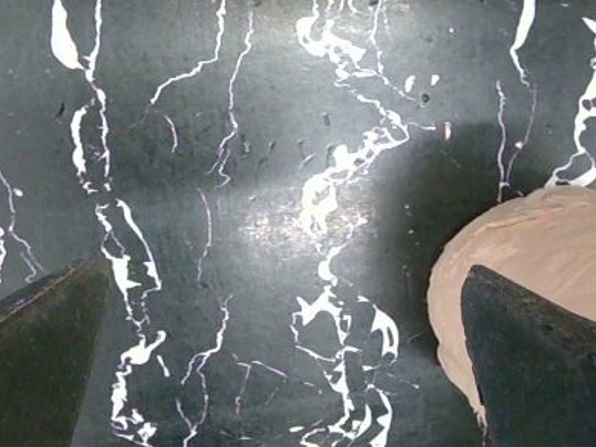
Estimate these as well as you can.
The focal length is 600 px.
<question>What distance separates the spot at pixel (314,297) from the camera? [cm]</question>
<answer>28.1 centimeters</answer>
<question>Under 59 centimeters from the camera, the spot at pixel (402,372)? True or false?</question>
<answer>True</answer>
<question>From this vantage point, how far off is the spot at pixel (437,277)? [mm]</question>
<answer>282 millimeters</answer>
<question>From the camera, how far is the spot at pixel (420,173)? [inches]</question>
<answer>10.8 inches</answer>
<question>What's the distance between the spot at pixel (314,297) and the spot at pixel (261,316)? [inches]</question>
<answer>1.0 inches</answer>
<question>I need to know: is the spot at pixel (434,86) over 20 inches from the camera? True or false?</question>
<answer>False</answer>
